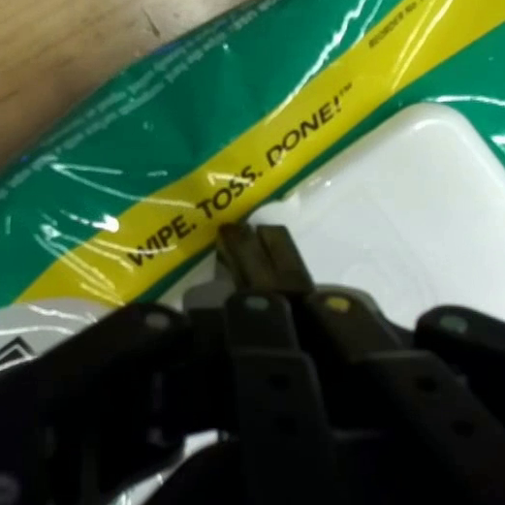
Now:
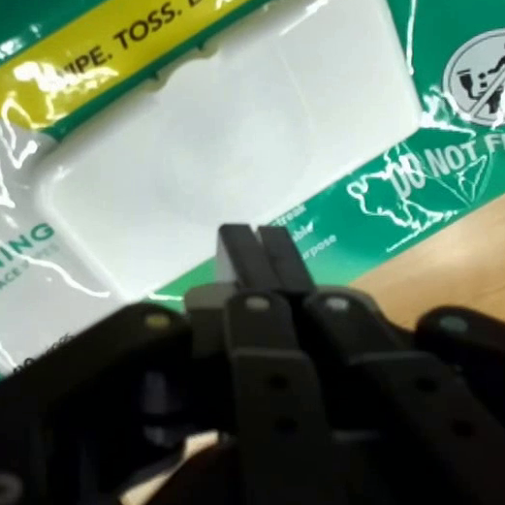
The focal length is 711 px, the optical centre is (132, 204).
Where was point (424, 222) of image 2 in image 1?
out of view
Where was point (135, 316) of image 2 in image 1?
on the gripper
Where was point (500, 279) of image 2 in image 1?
out of view
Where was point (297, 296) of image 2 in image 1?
on the gripper
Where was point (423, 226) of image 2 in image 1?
out of view
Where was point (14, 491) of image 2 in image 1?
on the gripper
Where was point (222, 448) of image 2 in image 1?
on the gripper
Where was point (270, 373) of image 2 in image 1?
on the gripper
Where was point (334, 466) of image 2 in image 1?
on the gripper
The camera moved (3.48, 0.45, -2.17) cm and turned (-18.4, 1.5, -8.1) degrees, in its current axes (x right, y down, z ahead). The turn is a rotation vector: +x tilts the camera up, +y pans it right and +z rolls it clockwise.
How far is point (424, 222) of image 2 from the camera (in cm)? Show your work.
In image 1: out of view, so can't triangulate
Depth: about 23.2 cm
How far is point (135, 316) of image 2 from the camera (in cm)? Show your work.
In image 1: it moves with the camera, so can't triangulate
Depth: about 12.0 cm
